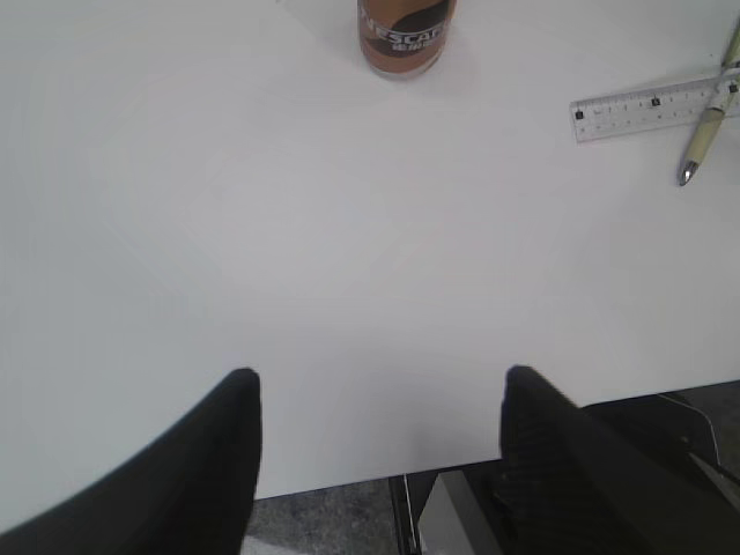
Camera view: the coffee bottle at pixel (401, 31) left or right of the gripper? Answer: Right
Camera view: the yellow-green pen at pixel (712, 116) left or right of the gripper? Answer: Right
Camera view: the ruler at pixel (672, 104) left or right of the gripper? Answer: Right
